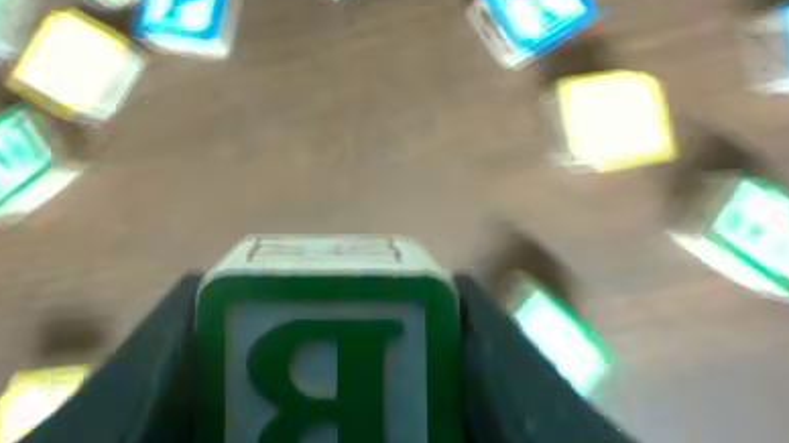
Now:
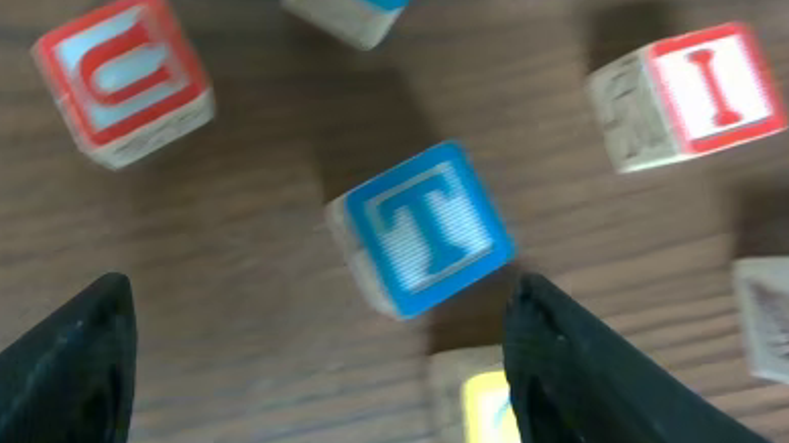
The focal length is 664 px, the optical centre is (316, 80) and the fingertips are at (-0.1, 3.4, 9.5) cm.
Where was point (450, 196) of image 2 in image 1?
out of view
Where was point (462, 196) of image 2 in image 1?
out of view
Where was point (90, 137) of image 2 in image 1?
out of view
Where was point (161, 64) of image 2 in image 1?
out of view
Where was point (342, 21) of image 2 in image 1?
out of view
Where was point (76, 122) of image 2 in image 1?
out of view
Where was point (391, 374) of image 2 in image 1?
[518, 111]
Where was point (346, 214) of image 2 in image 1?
[483, 2]
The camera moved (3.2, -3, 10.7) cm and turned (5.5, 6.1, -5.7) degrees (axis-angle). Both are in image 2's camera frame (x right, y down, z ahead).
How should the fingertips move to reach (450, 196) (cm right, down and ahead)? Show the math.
Same point in image 1: out of view, so can't triangulate
Estimated depth ≈ 14.6 cm
Right of the camera = (x - centre x) * depth / focal length = (450 - 316) * 14.6 / 664 = 2.9 cm
Down from the camera = (y - centre y) * depth / focal length = (196 - 80) * 14.6 / 664 = 2.6 cm
Offset = (right, down, depth) - fingertips = (2.9, 2.6, 14.6) - (-0.1, 3.4, 9.5) = (3.0, -0.8, 5.1) cm
Would closing now pinch that exact spot? no
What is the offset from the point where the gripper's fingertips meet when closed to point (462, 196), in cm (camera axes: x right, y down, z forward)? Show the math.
Same point in image 1: out of view, so can't triangulate
Estimated depth ≈ 14.7 cm
Right of the camera = (x - centre x) * depth / focal length = (462 - 316) * 14.7 / 664 = 3.2 cm
Down from the camera = (y - centre y) * depth / focal length = (196 - 80) * 14.7 / 664 = 2.6 cm
Offset = (right, down, depth) - fingertips = (3.2, 2.6, 14.7) - (-0.1, 3.4, 9.5) = (3.3, -0.8, 5.2) cm
Would closing now pinch that exact spot? no
